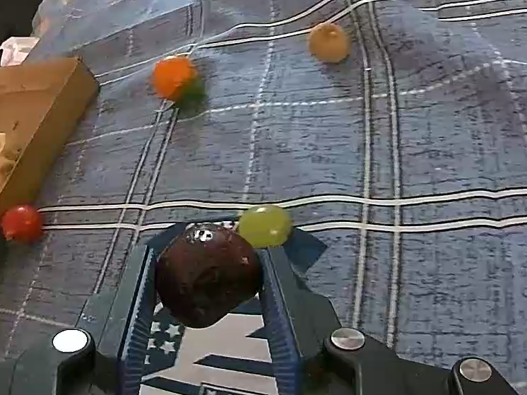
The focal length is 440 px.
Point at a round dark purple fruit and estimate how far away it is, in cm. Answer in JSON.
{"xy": [208, 277], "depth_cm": 11.2}
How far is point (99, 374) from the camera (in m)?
0.073
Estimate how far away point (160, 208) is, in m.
0.266
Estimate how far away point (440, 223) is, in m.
0.175
